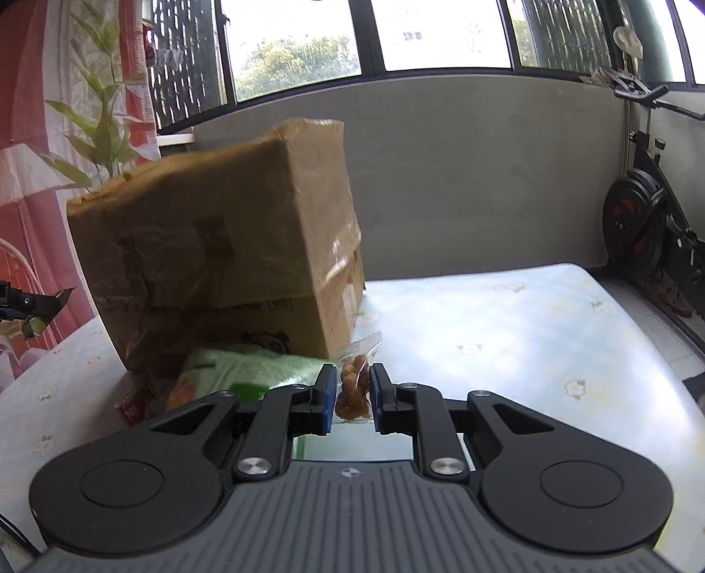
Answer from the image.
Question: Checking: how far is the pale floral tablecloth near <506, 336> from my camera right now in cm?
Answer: Approximately 30.8 cm

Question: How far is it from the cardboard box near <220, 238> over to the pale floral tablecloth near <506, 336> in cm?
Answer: Approximately 28.1 cm

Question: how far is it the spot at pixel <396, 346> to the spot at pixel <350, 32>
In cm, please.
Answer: Approximately 160.2 cm

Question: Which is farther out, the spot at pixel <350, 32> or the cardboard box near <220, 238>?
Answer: The spot at pixel <350, 32>

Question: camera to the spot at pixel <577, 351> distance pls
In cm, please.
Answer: Approximately 25.8 cm

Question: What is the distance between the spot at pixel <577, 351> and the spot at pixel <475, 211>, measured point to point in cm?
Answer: Approximately 131.7 cm

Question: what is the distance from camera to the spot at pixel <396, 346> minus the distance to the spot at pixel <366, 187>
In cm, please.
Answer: Approximately -111.9 cm

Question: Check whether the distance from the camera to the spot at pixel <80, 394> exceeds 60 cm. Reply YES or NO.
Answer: NO

